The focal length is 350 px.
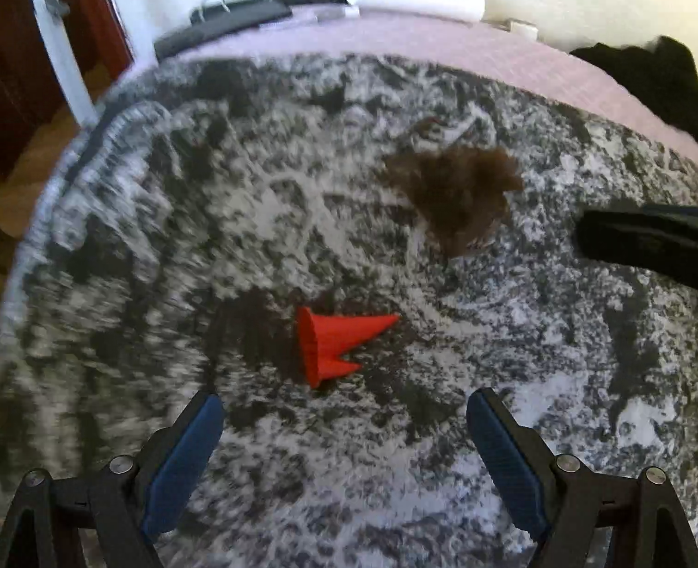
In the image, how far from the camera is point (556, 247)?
0.631 ft

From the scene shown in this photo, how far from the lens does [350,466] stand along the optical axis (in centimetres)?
14.1

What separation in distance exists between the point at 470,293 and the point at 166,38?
0.42 meters

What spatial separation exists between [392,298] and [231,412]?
9.7cm

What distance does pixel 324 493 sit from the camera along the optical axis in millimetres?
135

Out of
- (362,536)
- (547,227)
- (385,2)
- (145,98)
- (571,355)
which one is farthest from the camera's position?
(385,2)

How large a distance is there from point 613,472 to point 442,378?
0.14m

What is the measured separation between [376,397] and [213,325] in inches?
3.45

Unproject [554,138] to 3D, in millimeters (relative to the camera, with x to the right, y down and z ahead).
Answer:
(173, -123, 233)

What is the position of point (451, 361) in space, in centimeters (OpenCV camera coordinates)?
(5.1, 3.8, 16.2)

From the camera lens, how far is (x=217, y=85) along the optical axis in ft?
0.78

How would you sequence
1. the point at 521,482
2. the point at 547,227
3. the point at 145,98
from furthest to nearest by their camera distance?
the point at 145,98, the point at 547,227, the point at 521,482

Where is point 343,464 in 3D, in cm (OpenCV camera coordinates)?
(-0.2, 8.1, 14.1)

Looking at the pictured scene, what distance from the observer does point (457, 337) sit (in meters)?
0.17

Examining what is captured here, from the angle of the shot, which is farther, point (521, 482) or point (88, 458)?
point (88, 458)

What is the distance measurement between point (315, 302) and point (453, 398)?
8.3cm

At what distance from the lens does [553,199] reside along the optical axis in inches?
8.14

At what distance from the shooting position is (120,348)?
0.15 metres

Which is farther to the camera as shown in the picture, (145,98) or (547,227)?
(145,98)

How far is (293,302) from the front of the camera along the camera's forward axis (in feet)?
0.56

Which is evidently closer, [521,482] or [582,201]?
[521,482]

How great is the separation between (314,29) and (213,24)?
0.413 ft

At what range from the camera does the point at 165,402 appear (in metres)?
0.15
